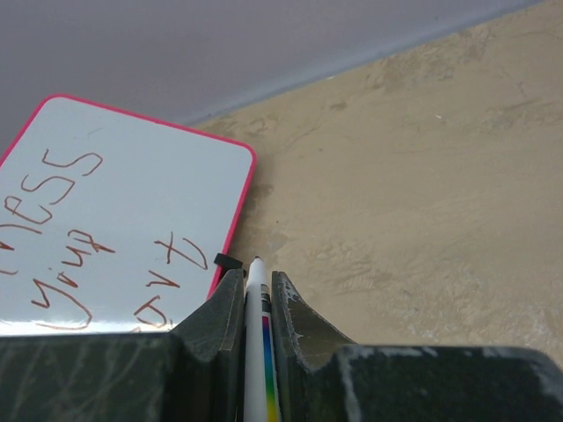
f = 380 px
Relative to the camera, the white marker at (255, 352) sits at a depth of 10 cm.
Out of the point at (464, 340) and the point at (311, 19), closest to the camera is the point at (464, 340).
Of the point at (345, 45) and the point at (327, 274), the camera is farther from the point at (345, 45).
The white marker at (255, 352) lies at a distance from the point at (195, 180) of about 40 cm.
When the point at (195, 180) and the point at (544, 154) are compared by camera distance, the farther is the point at (195, 180).
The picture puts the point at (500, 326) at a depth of 32 cm.
